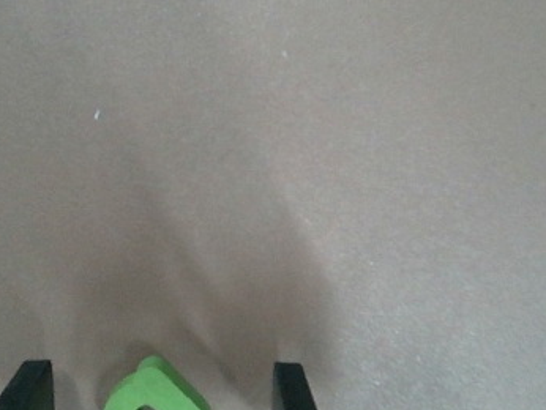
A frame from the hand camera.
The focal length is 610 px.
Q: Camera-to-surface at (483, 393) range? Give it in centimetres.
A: 17.0 cm
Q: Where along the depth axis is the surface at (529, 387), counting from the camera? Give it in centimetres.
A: 17.1 cm
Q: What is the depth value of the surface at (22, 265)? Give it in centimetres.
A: 15.7 cm
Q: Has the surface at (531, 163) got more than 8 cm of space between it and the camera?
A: yes
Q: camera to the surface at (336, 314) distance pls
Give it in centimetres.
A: 16.5 cm
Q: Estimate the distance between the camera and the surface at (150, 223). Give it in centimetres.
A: 15.9 cm
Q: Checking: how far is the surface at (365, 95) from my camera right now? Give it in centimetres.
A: 16.1 cm
